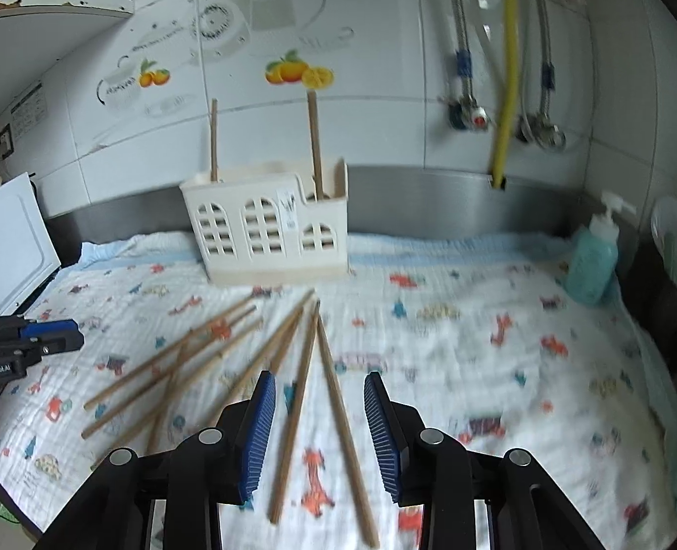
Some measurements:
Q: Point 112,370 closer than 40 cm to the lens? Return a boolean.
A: True
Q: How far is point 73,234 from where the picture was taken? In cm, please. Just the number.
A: 49.9
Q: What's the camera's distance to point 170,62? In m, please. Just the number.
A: 0.348
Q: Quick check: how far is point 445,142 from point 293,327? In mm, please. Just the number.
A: 355
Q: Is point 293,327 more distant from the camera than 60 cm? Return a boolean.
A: False
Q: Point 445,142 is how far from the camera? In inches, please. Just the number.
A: 16.6
